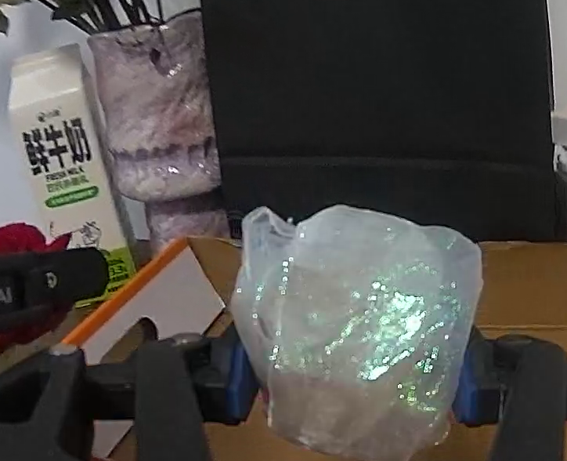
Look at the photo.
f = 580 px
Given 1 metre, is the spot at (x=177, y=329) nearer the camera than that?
Yep.
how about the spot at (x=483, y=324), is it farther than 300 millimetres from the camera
Yep.
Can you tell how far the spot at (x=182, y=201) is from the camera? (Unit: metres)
0.494 metres.
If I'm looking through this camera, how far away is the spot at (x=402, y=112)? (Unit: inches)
14.6 inches.
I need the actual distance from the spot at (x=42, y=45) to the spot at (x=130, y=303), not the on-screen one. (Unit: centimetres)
42.0 centimetres.
